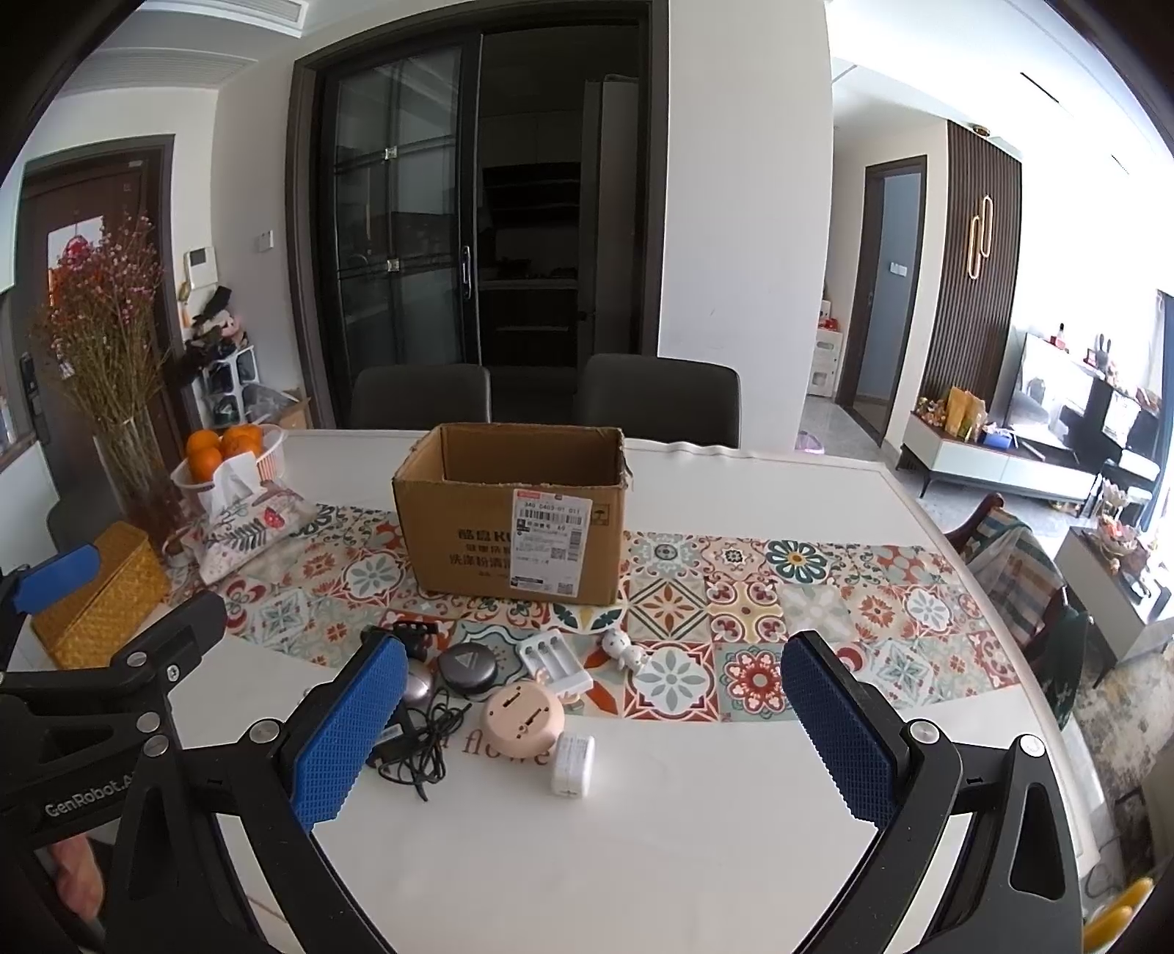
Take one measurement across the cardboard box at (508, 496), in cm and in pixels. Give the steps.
Real span: about 21.3 cm
Opposite edges: (503, 597), (512, 424)
Span in pixels = sqrt((512 - 503)^2 + (597 - 424)^2) = 173 px
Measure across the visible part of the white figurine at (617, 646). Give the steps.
Real span: about 5.0 cm
Opposite edges: (603, 634), (642, 667)
Span in pixels = sqrt((642 - 603)^2 + (667 - 634)^2) = 51 px
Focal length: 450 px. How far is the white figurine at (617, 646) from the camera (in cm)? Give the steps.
Depth = focal length * real span / span in pixels = 450 * 5.0 / 51 = 44.1 cm
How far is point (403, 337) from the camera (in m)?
1.769
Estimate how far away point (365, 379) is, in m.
0.961
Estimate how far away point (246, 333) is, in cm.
162.1
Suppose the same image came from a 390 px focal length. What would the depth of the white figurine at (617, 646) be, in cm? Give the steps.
Depth = focal length * real span / span in pixels = 390 * 5.0 / 51 = 38.2 cm
